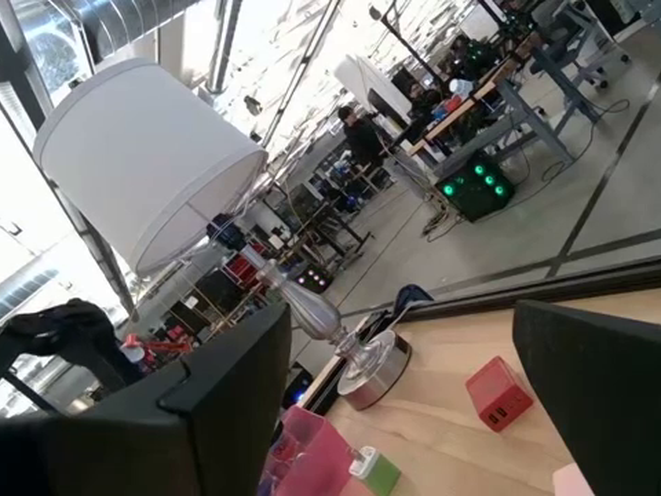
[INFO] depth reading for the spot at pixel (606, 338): 0.07 m
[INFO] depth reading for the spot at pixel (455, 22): 3.80 m
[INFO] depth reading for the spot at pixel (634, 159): 2.37 m
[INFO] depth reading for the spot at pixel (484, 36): 2.99 m
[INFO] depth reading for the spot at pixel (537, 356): 0.09 m
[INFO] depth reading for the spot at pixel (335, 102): 4.81 m
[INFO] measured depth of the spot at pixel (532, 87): 4.26 m
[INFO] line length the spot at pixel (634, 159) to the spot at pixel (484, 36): 1.32 m
